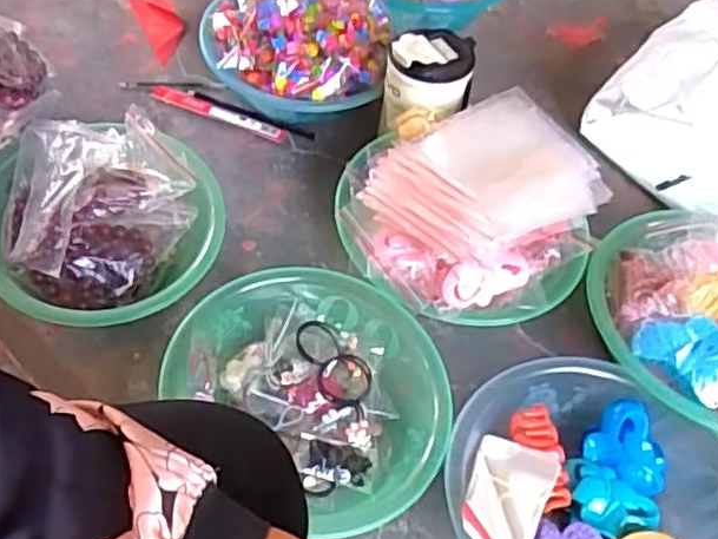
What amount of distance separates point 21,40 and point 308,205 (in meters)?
0.374

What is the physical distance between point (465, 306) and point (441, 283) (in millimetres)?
29

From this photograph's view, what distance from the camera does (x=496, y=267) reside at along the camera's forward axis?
0.693 m

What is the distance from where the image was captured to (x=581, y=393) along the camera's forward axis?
70.4 centimetres

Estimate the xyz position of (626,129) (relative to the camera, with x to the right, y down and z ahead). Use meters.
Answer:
(0.301, -0.161, 0.932)

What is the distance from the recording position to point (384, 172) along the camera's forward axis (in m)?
0.693

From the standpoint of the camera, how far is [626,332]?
725 millimetres

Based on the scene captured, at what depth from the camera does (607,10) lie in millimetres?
1156

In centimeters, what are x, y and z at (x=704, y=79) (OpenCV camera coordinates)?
(34.1, -19.1, 83.0)

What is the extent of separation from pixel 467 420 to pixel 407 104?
0.339m

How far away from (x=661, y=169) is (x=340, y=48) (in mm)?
392

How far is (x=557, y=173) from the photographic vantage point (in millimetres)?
737

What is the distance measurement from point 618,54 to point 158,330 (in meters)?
0.709

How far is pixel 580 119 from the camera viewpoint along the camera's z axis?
946 millimetres

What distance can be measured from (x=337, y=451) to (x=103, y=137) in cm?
38.8

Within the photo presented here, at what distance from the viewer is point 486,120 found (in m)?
0.773

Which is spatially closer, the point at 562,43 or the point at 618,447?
the point at 618,447

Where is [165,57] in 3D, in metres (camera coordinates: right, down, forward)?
(-0.255, -0.279, 0.962)

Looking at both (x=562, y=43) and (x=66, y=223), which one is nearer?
(x=66, y=223)

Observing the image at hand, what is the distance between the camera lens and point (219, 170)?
2.787ft

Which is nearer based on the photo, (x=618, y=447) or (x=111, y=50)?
(x=618, y=447)

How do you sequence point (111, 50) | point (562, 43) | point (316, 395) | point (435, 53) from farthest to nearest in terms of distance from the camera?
point (562, 43) → point (111, 50) → point (435, 53) → point (316, 395)

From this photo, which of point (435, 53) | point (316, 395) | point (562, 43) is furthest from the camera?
point (562, 43)
